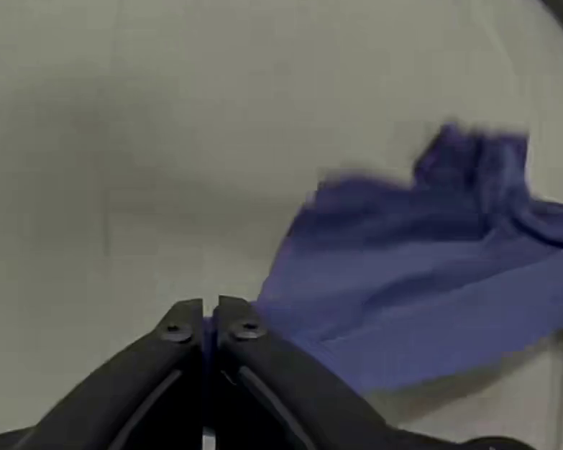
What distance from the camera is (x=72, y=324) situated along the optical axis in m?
0.270

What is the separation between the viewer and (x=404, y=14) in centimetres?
59.1

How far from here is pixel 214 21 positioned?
1.438ft

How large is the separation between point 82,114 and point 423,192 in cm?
35.0

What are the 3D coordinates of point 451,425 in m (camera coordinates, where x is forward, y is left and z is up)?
(0.346, -0.161, -0.192)

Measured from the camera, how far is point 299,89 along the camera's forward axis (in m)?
0.437

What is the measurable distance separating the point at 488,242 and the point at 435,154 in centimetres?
11.9

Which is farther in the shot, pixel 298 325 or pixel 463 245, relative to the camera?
pixel 463 245

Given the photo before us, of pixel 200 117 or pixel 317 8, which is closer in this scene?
pixel 200 117

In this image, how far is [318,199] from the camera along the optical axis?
0.373 m

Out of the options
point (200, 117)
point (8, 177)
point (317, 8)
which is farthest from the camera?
point (317, 8)

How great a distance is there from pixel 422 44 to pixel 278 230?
40.4 centimetres

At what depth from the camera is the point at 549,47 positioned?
0.769m

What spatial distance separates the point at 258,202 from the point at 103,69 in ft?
0.673

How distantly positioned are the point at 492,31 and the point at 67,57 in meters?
0.748

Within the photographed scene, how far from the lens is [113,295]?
289 mm

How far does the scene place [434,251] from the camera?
38.3 centimetres

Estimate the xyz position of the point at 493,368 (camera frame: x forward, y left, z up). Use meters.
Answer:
(0.383, -0.218, -0.155)

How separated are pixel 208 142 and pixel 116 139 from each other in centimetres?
8.5

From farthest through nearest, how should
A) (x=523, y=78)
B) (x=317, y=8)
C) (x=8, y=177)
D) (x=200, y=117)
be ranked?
(x=523, y=78)
(x=317, y=8)
(x=200, y=117)
(x=8, y=177)

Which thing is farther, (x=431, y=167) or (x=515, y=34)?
(x=515, y=34)

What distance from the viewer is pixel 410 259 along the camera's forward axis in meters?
0.368

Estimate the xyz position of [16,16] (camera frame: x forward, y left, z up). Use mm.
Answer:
(343, 291, 221)
